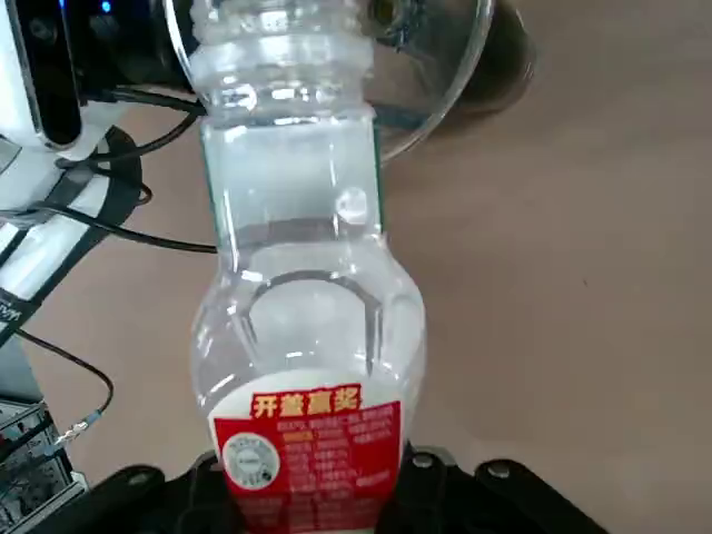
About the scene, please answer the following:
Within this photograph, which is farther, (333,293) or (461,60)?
(461,60)

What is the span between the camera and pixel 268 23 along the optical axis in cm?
8.9

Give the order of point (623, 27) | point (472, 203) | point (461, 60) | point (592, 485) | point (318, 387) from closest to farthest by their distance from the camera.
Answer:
1. point (318, 387)
2. point (461, 60)
3. point (623, 27)
4. point (472, 203)
5. point (592, 485)

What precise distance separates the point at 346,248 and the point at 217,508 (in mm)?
60

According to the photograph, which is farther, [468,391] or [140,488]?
[468,391]

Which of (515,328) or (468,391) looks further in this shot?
(468,391)

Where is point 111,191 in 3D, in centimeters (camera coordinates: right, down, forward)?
(-18.2, -5.7, 31.7)

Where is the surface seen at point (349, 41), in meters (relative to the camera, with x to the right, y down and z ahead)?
(-0.002, -0.049, 0.092)

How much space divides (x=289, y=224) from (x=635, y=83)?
445 mm

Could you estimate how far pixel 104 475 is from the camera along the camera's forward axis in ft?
3.586

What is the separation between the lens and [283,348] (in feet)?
0.288

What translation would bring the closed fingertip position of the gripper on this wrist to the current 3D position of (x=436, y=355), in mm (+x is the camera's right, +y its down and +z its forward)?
(115, 62, 422)

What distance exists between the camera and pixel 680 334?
17.59 inches

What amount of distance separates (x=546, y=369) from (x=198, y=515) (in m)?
0.513

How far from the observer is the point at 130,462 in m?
1.012

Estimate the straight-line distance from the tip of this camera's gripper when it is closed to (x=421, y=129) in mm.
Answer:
153

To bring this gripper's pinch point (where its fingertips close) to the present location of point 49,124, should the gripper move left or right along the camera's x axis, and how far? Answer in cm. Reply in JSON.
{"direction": "left", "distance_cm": 12.0}

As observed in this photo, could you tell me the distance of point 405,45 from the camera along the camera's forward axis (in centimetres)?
22.8

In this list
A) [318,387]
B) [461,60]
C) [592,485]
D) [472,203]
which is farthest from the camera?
[592,485]

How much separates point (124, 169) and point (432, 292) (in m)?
0.371

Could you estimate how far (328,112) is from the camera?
0.297 feet

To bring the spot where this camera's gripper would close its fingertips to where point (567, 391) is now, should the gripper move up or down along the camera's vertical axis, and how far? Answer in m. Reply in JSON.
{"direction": "down", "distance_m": 0.093}

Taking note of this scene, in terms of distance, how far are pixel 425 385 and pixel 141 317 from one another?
56.3cm

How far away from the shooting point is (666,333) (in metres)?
0.452

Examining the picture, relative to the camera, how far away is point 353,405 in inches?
3.47

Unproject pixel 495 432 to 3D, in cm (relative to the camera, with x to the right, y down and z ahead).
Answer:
(18.5, 21.9, 57.4)

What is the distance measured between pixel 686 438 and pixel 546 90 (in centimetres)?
41.0
